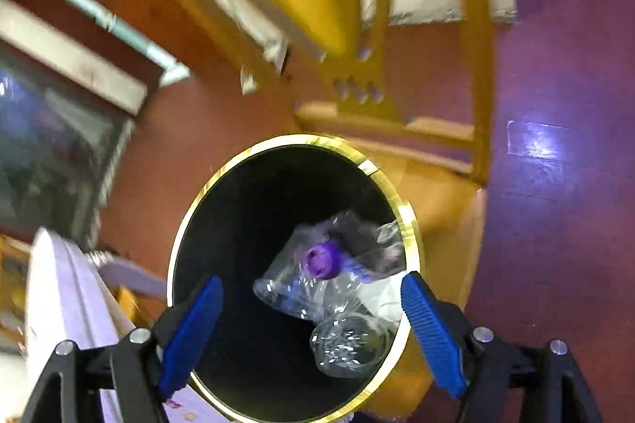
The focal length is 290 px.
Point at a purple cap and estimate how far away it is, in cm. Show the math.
Location: (322, 260)
Endpoints: (303, 260), (341, 260)
Size in the image = 341 − 303 = 38 px
Real size ≈ 4.0 cm
Depth = focal length × real size ÷ size in the image = 290 × 4.0 ÷ 38 = 30.5 cm
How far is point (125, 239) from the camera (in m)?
1.74
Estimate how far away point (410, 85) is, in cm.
97.4
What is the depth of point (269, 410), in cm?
18.3
